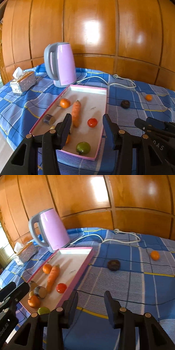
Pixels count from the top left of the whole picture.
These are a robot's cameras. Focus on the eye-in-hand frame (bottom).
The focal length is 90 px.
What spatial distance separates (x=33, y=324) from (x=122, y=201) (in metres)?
0.55

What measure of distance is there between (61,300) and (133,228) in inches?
20.19

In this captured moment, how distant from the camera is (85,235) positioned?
52.3 centimetres

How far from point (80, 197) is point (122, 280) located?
1.672 ft

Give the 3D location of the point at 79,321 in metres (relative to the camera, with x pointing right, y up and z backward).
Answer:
(-0.018, -0.127, -0.153)

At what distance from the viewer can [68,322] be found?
5.9 centimetres

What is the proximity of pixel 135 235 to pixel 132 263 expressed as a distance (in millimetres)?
214

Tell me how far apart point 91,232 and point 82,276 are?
0.35 metres

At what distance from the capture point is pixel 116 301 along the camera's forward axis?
3.35 inches

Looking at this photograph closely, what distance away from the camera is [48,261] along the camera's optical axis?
35.7cm

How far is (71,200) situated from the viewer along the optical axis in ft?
1.46

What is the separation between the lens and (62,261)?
1.158 ft

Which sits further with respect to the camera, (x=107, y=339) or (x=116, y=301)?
(x=107, y=339)

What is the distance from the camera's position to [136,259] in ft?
0.89

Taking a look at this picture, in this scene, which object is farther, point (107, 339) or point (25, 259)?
point (25, 259)

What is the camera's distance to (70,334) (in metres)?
0.13

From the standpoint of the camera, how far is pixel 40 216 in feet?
1.09

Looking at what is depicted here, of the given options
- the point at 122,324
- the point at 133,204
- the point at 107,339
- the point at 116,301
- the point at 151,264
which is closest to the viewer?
the point at 122,324

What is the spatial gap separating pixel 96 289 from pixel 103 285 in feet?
0.08

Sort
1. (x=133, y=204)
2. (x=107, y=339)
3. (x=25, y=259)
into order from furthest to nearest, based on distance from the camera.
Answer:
(x=25, y=259)
(x=133, y=204)
(x=107, y=339)

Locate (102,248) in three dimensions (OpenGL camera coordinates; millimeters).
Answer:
(63, 61, -352)

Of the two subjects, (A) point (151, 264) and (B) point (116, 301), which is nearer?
(B) point (116, 301)

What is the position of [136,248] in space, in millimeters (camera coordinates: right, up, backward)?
(203, 64, -315)
